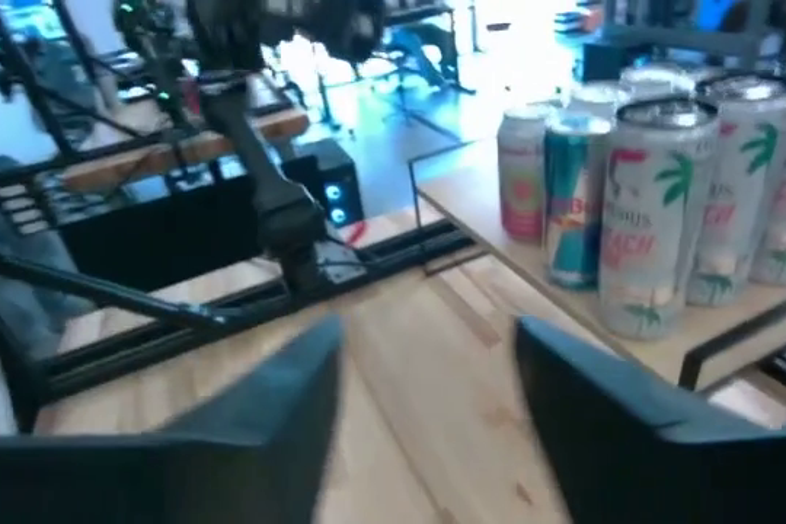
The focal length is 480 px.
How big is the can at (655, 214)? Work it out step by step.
True span ≈ 15.7 cm
Endpoints: (642, 337), (668, 97)
Span in pixels = √((668 − 642)² + (337 − 97)²) = 241 px
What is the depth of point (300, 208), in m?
0.614
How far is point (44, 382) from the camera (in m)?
0.586
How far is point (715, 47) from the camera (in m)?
3.174
